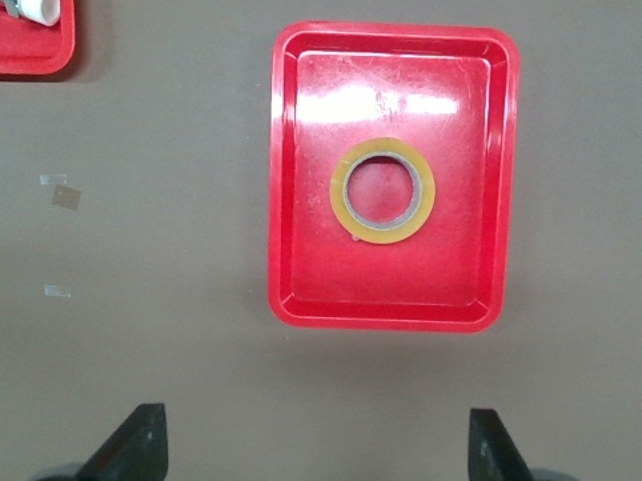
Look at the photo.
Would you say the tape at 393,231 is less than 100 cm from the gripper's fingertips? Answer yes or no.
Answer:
yes
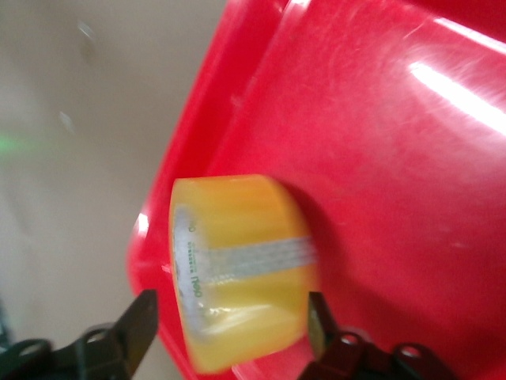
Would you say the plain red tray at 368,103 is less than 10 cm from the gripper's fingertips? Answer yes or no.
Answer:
no
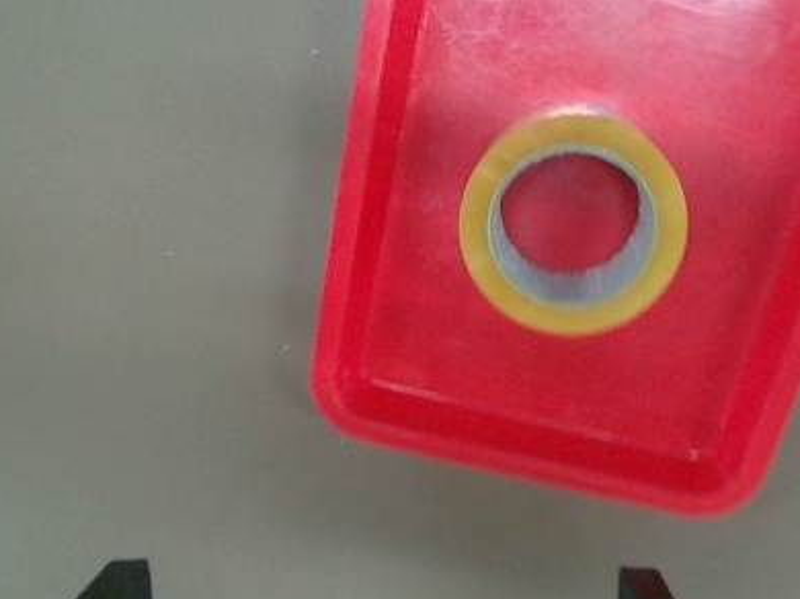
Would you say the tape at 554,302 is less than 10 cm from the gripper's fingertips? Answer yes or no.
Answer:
no
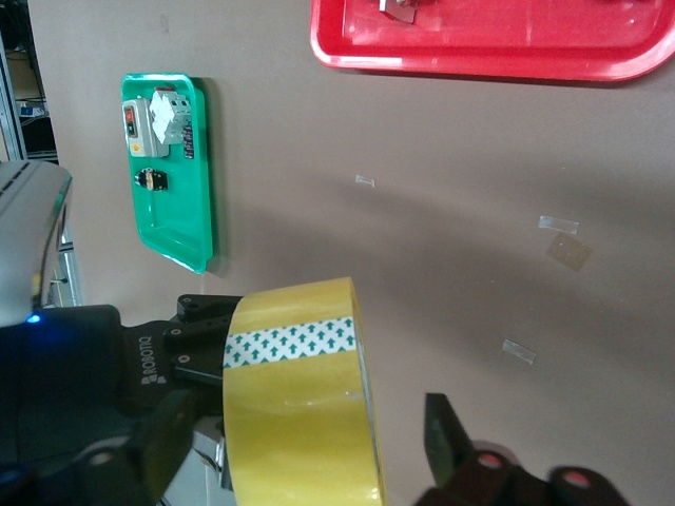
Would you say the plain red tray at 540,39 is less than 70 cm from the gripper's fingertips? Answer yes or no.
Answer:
yes
